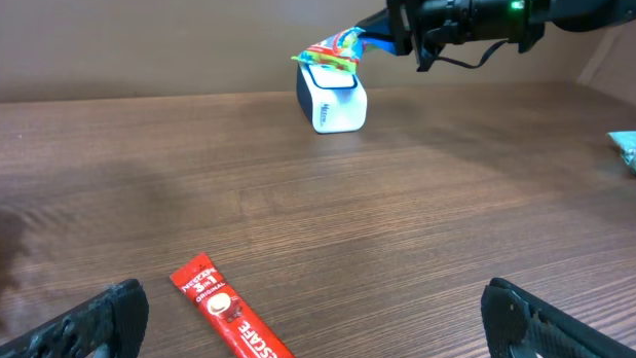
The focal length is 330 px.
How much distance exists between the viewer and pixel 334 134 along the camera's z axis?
1.701 ft

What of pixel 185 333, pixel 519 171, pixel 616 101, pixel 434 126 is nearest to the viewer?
pixel 185 333

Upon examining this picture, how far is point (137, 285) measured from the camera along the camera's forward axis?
0.091 m

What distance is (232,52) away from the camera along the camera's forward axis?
56.8 cm

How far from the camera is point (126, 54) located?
1.694 ft

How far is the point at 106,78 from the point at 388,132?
46.2 cm

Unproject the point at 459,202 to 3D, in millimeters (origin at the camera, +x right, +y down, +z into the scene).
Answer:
(176, 29, 412)

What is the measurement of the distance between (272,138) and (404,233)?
23.6cm

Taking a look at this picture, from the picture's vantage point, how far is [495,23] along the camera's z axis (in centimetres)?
32.0

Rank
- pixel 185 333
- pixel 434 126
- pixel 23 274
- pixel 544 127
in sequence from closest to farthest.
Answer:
pixel 185 333
pixel 23 274
pixel 434 126
pixel 544 127

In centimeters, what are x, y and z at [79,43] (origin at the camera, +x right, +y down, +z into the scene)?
(-35.2, -20.0, 48.8)

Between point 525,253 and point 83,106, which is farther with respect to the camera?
point 83,106

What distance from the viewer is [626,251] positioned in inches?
14.57

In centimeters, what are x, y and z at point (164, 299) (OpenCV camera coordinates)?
(-12.4, 9.7, 26.8)

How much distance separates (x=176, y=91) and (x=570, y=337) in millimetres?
617

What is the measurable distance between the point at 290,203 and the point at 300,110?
0.243 metres

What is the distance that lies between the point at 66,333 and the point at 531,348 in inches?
3.92

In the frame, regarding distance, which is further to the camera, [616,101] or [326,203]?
[616,101]

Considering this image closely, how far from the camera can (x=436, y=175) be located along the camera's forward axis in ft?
1.489

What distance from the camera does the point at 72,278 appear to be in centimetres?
27.5

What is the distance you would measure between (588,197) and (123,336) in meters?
0.557

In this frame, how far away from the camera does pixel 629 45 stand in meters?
0.795

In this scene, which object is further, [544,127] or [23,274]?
[544,127]
